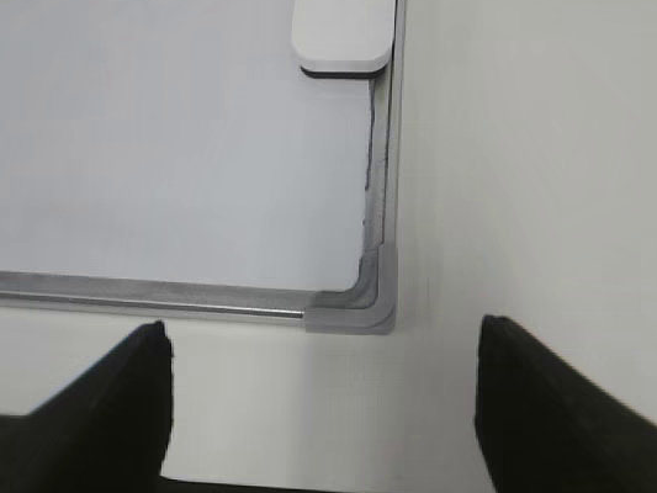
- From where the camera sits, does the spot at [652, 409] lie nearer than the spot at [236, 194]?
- Yes
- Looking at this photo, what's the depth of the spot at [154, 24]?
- 15.4 in
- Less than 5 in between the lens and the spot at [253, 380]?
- No
